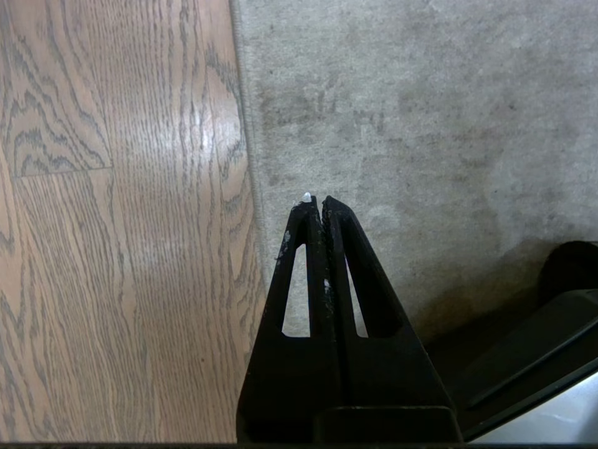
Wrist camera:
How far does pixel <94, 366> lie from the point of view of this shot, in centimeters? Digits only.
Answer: 52.9
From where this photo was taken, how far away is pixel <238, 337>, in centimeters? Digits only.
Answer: 52.4
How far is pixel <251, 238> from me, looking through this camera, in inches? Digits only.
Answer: 19.5
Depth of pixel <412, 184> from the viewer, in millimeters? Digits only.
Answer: 482
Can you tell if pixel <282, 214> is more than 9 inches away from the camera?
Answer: yep
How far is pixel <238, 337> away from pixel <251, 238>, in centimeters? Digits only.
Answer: 13.3
